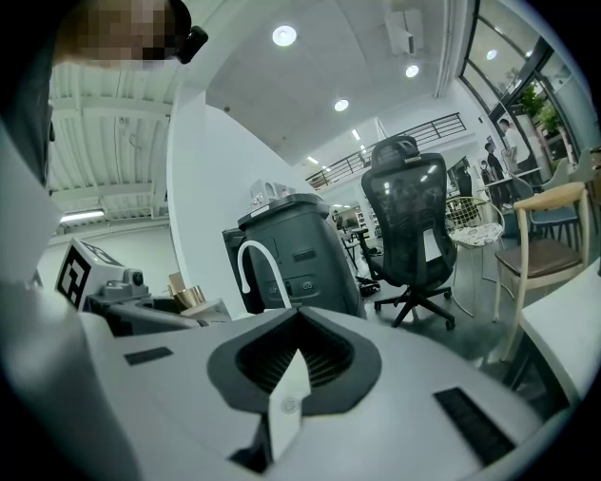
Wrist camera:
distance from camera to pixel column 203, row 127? Around 74.8 centimeters.
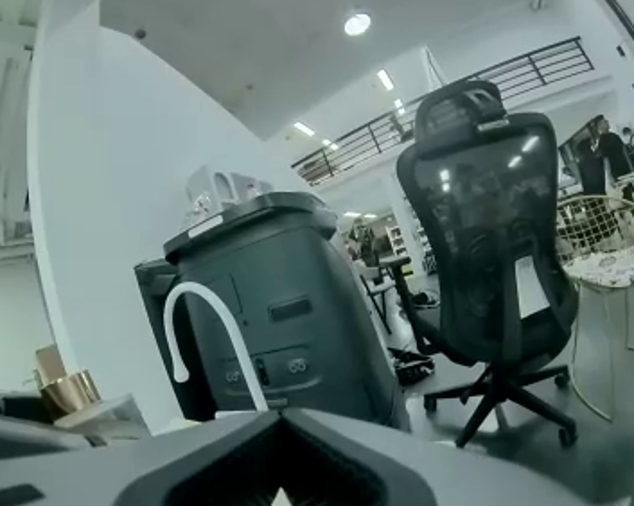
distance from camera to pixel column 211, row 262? Around 78.5 centimeters.
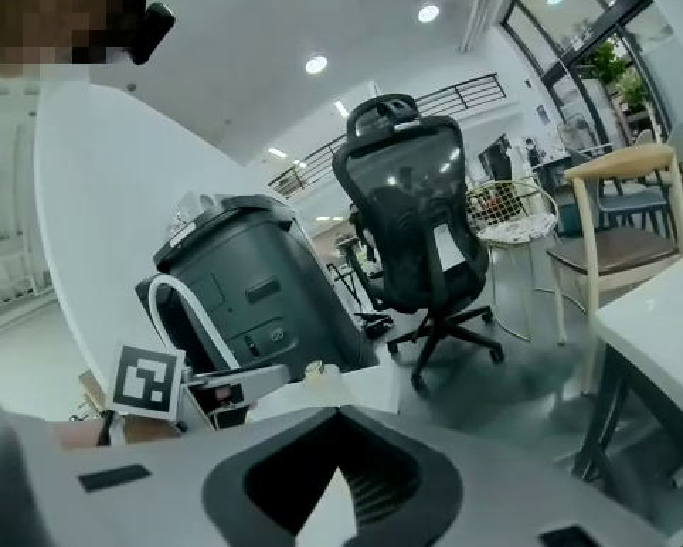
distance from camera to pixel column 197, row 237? Around 65.6 centimeters.
